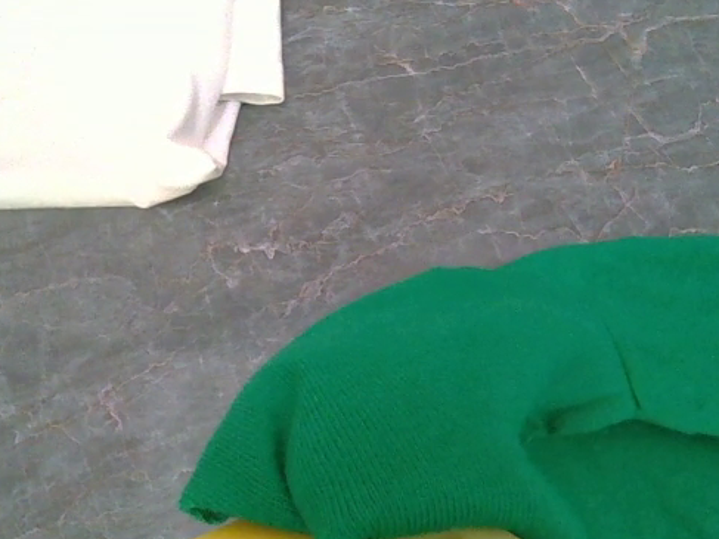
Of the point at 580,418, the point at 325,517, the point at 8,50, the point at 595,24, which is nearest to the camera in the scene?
the point at 325,517

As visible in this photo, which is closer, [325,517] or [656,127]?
[325,517]

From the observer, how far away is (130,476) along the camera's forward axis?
10.23 inches

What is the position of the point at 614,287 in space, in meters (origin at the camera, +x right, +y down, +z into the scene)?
(0.089, 0.006, 0.206)

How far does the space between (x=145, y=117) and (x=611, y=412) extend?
10.01 inches

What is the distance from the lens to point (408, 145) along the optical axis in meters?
0.33

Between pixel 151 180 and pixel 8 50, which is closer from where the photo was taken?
pixel 151 180

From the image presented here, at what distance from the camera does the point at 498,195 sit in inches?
12.50

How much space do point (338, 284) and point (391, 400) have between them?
0.727ft

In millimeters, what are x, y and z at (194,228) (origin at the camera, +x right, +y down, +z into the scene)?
(-88, -22, 304)

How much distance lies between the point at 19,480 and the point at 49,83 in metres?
0.21

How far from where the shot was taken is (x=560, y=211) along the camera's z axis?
1.034ft

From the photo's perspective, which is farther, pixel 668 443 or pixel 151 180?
pixel 151 180

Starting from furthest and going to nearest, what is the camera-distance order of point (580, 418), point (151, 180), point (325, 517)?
1. point (151, 180)
2. point (580, 418)
3. point (325, 517)

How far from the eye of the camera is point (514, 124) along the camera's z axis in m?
0.33

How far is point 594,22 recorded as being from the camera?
0.36 meters

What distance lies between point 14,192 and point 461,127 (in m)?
0.24

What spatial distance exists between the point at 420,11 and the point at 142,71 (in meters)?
0.17

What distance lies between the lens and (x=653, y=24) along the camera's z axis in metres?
0.36

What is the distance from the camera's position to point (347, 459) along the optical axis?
70mm

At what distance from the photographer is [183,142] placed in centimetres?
29.5

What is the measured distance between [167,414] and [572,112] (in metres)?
0.27

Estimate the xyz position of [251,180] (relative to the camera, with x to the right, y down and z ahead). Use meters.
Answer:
(-0.059, -0.048, 0.315)
